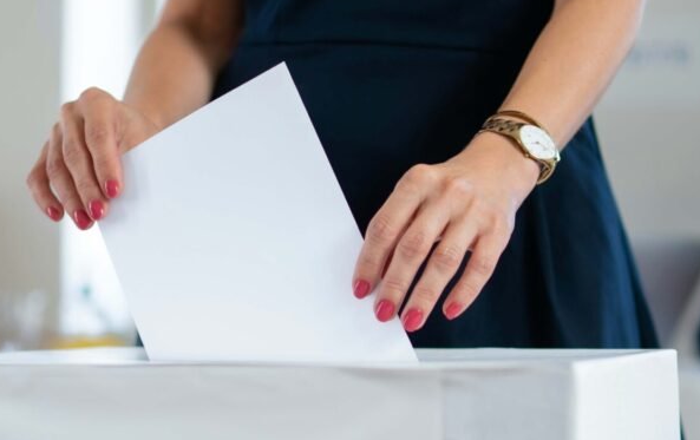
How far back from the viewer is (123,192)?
741mm

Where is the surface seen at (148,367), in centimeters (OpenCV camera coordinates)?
(-9, 7, 61)

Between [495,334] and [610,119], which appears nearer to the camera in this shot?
[495,334]

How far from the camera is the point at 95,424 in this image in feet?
2.04

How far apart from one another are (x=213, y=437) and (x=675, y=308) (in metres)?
2.97

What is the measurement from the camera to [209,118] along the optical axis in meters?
0.70

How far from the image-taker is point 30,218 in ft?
14.9

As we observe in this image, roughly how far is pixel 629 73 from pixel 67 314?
6.63 feet

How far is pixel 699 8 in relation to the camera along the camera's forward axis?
15.2 feet

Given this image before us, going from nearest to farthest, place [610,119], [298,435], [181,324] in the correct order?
[298,435]
[181,324]
[610,119]

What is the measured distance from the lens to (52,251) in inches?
178

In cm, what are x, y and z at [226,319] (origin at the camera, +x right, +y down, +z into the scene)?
(-6, 5, 70)

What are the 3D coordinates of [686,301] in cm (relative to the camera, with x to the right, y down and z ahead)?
(83, 20, 347)

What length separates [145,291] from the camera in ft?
2.34

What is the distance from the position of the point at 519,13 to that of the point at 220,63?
0.89 feet

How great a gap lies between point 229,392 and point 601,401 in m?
0.16

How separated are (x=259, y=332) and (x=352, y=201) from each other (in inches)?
10.3

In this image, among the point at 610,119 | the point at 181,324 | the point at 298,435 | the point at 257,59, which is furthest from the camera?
the point at 610,119

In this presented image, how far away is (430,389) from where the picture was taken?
0.58 m

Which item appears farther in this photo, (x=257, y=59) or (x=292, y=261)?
(x=257, y=59)

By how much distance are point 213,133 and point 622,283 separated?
360 mm

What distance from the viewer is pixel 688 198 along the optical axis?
15.2ft

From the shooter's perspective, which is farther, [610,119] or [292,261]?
[610,119]
